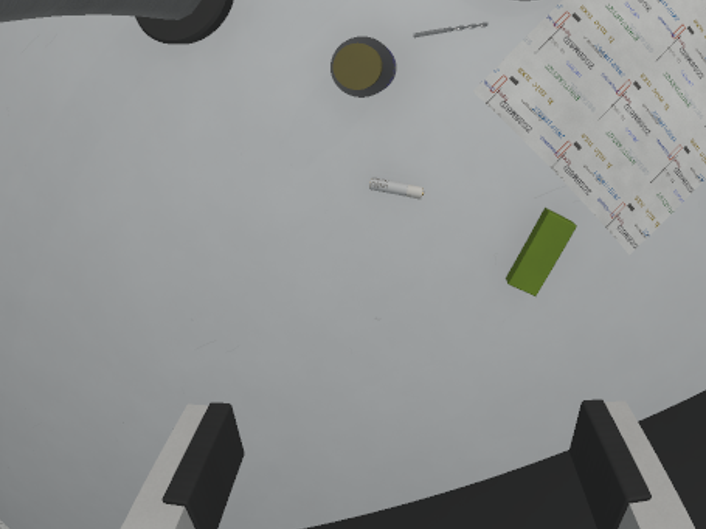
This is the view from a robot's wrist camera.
> From where this photo was taken, how far away is the spot at pixel (301, 366)?
Approximately 486 mm.
> From where this photo was taken, how far away is the bottle seen at (362, 67)?
Approximately 283 mm.
> From where this photo was taken, how far away is the block seen at (540, 252)?
Approximately 394 mm.
> From where this photo was taken, how far away is the spot at pixel (484, 458)?
Approximately 511 mm.
> From where this photo was taken, how far away is the battery seen at (396, 188)?
Approximately 393 mm.
> From where this photo was taken, how far away is the spot at pixel (114, 414)?
Approximately 554 mm.
> Could you work out the distance between the battery seen at (396, 188) and the bottle seen at (362, 67)?
Approximately 129 mm.
> I want to know how far the spot at pixel (548, 427) is from the camera.
Approximately 485 mm.
